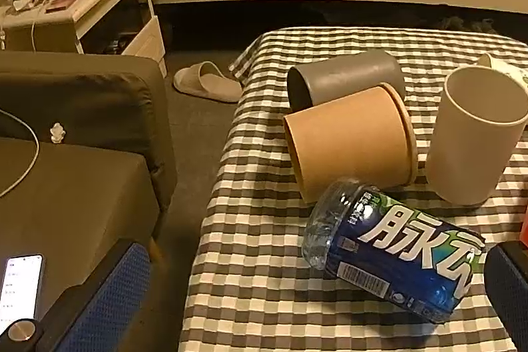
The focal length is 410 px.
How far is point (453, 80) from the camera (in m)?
0.307
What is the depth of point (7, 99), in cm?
66.3
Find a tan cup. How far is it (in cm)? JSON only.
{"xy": [358, 136], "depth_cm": 29.9}
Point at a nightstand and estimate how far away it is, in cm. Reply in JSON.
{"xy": [114, 27], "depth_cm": 121.8}
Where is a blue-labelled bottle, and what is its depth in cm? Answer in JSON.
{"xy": [414, 259], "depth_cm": 22.9}
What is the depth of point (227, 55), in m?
1.479
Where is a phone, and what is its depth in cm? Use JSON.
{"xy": [22, 277], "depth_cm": 45.6}
